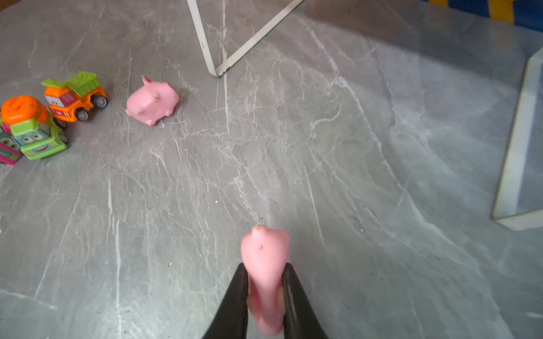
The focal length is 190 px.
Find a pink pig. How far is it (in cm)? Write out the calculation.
Location: (151, 102)
Opposite edges: (142, 122), (162, 82)
Span in the image = sqrt((162 - 142)^2 + (122 - 82)^2) = 45 px
True span ≈ 4.1 cm
Distance from the camera = focal length * true span / span in the image = 190 * 4.1 / 45 = 17.3 cm
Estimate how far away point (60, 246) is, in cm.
15.0
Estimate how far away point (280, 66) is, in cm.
22.7
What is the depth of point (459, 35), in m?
0.234
